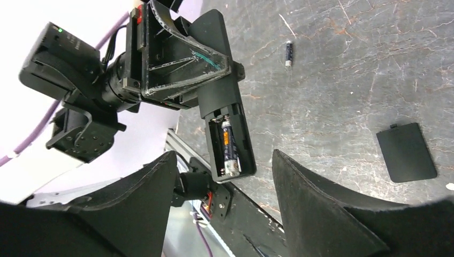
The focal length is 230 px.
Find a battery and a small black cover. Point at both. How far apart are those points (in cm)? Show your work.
Battery: pixel (231, 153), depth: about 17.0 cm
Small black cover: pixel (410, 166), depth: about 23.1 cm
Gap in the image plane: about 18.4 cm
Depth gap = 23.1 - 17.0 = 6.1 cm
Distance = sqrt(gap in the image plane^2 + depth gap^2) = sqrt(18.4^2 + 6.1^2) = 19.4 cm
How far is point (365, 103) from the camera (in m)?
0.277
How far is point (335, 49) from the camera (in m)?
0.316
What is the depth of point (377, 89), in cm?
26.8
